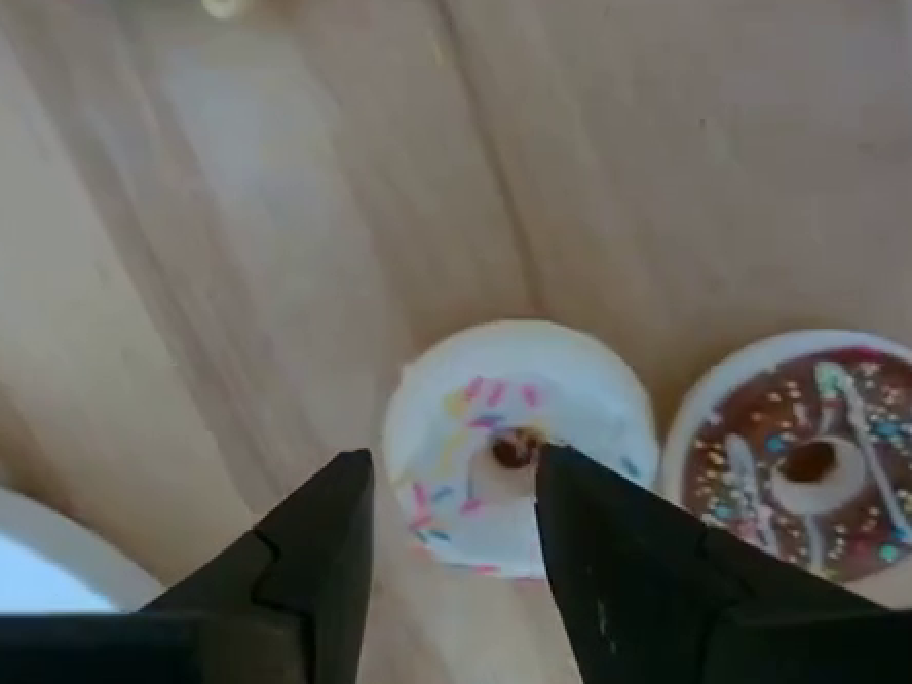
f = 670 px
Asked to hand over the right-hand one of the two as seen in the picture, which would you give, the tiny brown donut located at [818, 459] or the tiny whitish-pink donut located at [516, 448]? the tiny brown donut
Suppose the tiny brown donut located at [818, 459] leans over sideways onto the tiny whitish-pink donut located at [516, 448]. Which side of the tiny brown donut located at [818, 459] should be propped, left or right, camera's view? left
